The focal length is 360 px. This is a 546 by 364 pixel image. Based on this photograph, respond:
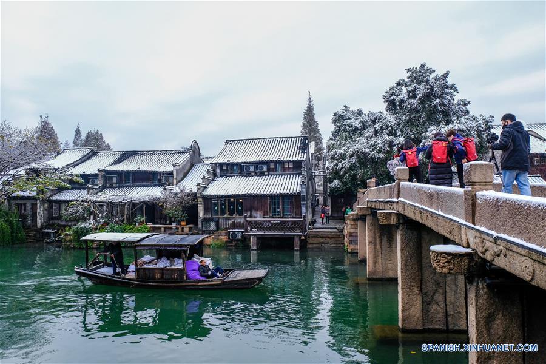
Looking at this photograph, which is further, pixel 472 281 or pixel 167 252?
pixel 167 252

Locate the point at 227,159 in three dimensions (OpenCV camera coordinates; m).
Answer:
(-4.47, -2.16, 34.72)

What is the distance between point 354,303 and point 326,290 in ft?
7.32

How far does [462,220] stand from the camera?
5.84m

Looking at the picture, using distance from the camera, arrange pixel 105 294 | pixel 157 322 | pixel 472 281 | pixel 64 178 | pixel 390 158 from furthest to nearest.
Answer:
1. pixel 64 178
2. pixel 390 158
3. pixel 105 294
4. pixel 157 322
5. pixel 472 281

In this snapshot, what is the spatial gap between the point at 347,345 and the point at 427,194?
5.65 metres

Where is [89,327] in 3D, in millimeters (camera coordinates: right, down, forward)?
(-6640, 5257, 12859)

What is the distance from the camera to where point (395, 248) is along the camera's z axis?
57.4ft

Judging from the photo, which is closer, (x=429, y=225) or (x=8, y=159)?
(x=429, y=225)

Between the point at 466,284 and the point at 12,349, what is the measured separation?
1275 centimetres

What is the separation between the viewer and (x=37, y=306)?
15000mm

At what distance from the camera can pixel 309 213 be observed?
34344mm

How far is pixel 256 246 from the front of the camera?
2802 cm

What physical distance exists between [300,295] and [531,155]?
30.7m

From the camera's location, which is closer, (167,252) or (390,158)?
(167,252)

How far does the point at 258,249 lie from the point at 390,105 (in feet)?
50.6

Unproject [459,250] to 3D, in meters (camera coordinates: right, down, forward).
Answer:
(2.82, 1.04, 5.37)

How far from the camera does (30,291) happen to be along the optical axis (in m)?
17.4

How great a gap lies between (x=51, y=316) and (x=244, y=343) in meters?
8.25

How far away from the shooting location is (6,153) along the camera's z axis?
26844 mm

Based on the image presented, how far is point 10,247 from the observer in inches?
1190

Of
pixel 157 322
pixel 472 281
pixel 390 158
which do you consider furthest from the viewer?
pixel 390 158

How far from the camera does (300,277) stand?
64.5 ft
